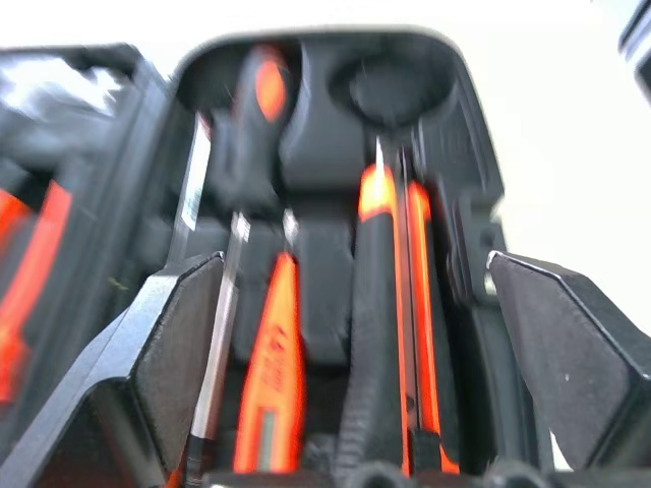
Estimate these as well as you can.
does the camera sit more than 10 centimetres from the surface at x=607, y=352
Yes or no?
No.
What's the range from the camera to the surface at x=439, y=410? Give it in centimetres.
About 12.3 centimetres.
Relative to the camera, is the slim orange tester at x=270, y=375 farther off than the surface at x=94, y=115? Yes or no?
No.
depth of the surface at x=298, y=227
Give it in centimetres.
About 15.8 centimetres.
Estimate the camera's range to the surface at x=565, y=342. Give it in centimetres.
About 7.1 centimetres.
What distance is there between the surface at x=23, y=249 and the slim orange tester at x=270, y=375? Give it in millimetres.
About 113 millimetres.
